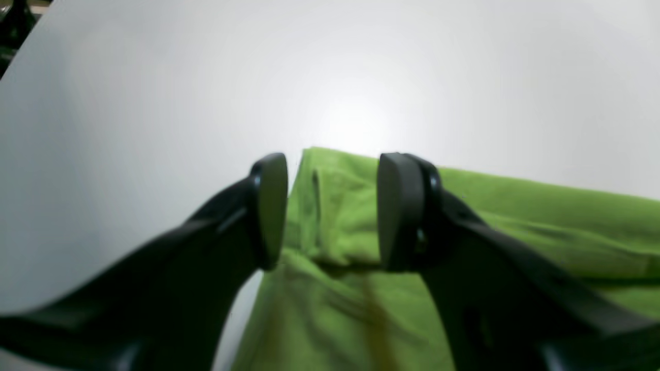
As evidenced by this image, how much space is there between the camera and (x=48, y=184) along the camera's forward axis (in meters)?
0.196

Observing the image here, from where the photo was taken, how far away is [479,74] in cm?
23.3

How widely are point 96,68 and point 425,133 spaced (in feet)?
0.880

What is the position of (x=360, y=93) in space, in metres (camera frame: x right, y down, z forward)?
(0.020, -0.077, 0.226)

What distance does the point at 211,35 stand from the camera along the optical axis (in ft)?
0.778

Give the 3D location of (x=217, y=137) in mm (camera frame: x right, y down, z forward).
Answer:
(-89, -38, 210)

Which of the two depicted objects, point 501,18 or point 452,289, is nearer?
point 452,289

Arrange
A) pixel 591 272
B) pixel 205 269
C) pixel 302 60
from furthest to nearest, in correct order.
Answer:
pixel 302 60 > pixel 591 272 > pixel 205 269

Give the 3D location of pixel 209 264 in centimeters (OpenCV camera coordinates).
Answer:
(-3.1, 1.9, 6.9)

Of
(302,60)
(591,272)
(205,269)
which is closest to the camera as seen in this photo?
(205,269)

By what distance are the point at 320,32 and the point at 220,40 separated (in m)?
0.086

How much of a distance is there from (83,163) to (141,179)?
45mm

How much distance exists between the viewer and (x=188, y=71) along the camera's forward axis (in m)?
0.226

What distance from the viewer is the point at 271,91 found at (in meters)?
0.224

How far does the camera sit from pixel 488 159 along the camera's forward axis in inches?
8.25

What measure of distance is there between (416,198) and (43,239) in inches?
9.74

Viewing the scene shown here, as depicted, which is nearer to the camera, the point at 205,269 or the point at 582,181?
the point at 205,269

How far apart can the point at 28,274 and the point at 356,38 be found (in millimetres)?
296

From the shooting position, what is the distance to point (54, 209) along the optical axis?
0.192 meters

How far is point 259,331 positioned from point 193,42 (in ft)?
0.757

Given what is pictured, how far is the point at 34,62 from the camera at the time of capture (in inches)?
8.90

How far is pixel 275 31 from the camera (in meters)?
0.241
